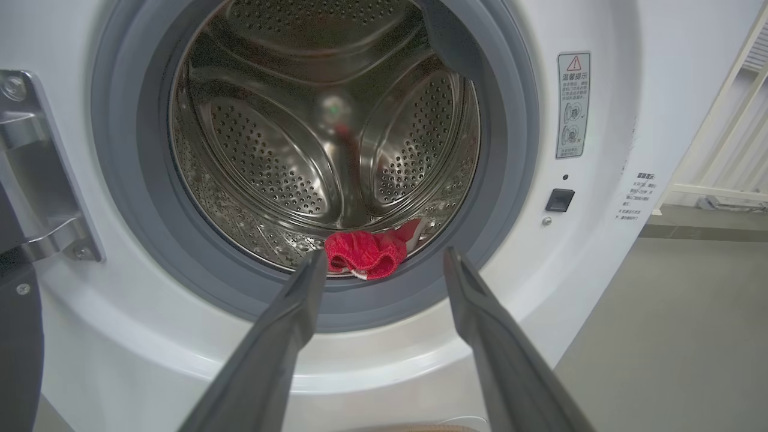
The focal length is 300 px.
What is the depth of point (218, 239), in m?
0.306
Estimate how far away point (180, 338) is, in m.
0.279
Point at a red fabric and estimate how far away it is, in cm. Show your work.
Position in the image: (366, 252)
Endpoints: (372, 234), (379, 277)
Size in the image = sqrt((379 - 372)**2 + (277 - 234)**2) = 44 px
Actual size ~ 5.1 cm
Depth = focal length * actual size / size in the image = 300 * 5.1 / 44 = 34.8 cm
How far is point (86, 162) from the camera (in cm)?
19.2
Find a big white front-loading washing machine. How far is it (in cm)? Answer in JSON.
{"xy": [252, 135], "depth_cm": 50.0}
